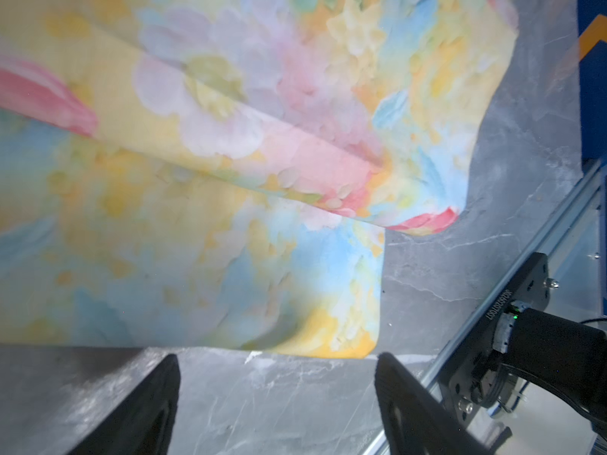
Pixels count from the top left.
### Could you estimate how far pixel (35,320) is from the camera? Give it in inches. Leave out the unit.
3.3

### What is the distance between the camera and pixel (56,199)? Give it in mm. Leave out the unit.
82

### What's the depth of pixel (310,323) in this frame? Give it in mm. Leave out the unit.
139

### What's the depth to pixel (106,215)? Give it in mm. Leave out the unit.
91

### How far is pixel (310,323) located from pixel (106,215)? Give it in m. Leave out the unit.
0.106

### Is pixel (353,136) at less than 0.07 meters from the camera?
no

